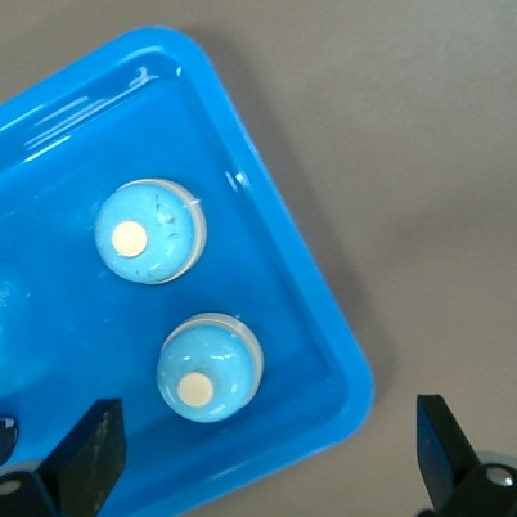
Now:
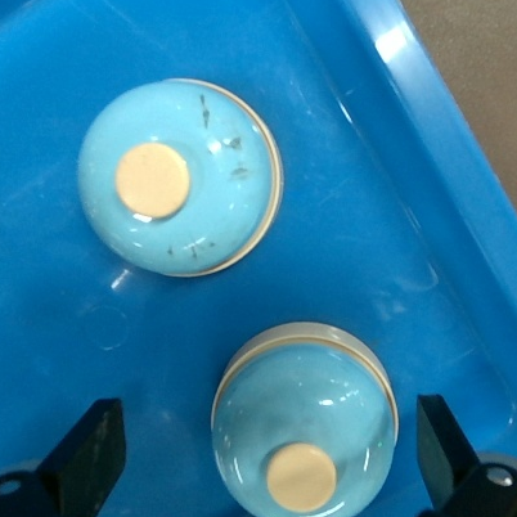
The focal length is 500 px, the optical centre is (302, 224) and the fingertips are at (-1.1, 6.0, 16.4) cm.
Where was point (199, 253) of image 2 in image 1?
[152, 274]
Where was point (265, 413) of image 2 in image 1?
[182, 358]
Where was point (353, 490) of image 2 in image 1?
[226, 401]
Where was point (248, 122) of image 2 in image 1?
[181, 207]
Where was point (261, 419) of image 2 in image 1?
[180, 361]
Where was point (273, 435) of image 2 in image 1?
[185, 368]
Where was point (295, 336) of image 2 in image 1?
[205, 319]
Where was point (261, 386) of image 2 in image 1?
[182, 344]
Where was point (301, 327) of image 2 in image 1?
[211, 315]
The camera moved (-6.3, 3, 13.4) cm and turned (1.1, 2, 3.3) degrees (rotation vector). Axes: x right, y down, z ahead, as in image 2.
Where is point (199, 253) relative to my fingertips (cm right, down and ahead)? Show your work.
Same point in image 1: (152, 274)
Lens distortion: small
Without the rotation = (152, 274) rotated by (-1.1, -2, -3.3) degrees = (136, 294)
Shift in x = 136 - 199 = -63 px
Pixels from centre = 136 - 302 = -166 px
Depth = (focal length · move right - pixels from centre · move ahead) / shift = (500 · (-6.3) - (-166) · 13.4) / (-63) = (-3150 - (-2224.4)) / (-63) = -925.6 / (-63) = 14.7 cm
Right of the camera = (x - centre x) · depth / focal length = (199 - 302) · 14.7 / 500 = -3.0 cm
Down from the camera = (y - centre y) · depth / focal length = (253 - 224) · 14.7 / 500 = 0.9 cm
Offset = (right, down, depth) - fingertips = (-3.0, 0.9, 14.7) - (-1.1, 6.0, 16.4) = (-1.9, -5.1, -1.7) cm
Between the fingers? no
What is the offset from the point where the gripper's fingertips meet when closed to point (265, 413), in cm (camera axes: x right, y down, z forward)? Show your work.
Same point in image 1: (182, 358)
Lens distortion: small
Without the rotation = (182, 358) rotated by (-1.1, -2, -3.3) degrees = (171, 377)
Shift in x = 171 - 265 = -94 px
Pixels from centre = 171 - 302 = -131 px
Depth = (focal length · move right - pixels from centre · move ahead) / shift = (500 · (-6.3) - (-131) · 13.4) / (-94) = (-3150 - (-1755.4)) / (-94) = -1394.6 / (-94) = 14.8 cm
Right of the camera = (x - centre x) · depth / focal length = (265 - 302) · 14.8 / 500 = -1.1 cm
Down from the camera = (y - centre y) · depth / focal length = (413 - 224) · 14.8 / 500 = 5.6 cm
Offset = (right, down, depth) - fingertips = (-1.1, 5.6, 14.8) - (-1.1, 6.0, 16.4) = (0.0, -0.4, -1.6) cm
Between the fingers? yes
